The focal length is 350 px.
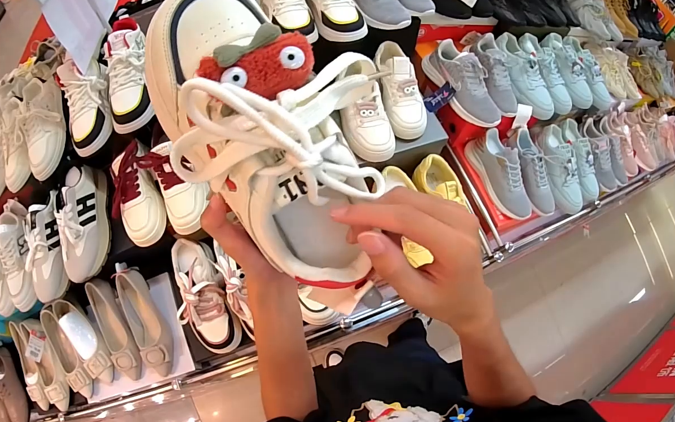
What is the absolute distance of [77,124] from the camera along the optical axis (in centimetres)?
51.7

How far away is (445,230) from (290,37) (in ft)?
0.454

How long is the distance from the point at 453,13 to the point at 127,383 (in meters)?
1.135

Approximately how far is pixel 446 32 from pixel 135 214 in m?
0.857

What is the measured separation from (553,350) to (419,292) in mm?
1800

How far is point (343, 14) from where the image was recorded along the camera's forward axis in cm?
61.5

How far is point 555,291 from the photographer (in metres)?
1.582

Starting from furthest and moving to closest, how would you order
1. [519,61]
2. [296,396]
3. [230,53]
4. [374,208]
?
1. [519,61]
2. [296,396]
3. [374,208]
4. [230,53]

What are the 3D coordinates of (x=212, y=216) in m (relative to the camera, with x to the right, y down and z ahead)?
(-0.094, 0.002, 0.251)

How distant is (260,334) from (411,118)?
0.531 metres

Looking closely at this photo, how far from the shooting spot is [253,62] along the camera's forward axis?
0.163 meters

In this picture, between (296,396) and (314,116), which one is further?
(296,396)

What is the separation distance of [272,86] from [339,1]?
584 mm

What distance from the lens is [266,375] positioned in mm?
352

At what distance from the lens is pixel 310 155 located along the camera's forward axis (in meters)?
0.169

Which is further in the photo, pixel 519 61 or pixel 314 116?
pixel 519 61

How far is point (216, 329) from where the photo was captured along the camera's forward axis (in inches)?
23.54

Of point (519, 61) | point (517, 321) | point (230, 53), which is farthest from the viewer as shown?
point (517, 321)

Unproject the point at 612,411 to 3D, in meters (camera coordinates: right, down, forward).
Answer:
(1.221, 0.850, 0.977)

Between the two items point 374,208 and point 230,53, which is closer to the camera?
point 230,53

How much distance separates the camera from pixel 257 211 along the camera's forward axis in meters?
0.202

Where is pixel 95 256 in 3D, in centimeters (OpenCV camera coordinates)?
(-46.9, 7.2, 54.6)

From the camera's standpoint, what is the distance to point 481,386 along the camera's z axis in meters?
0.307
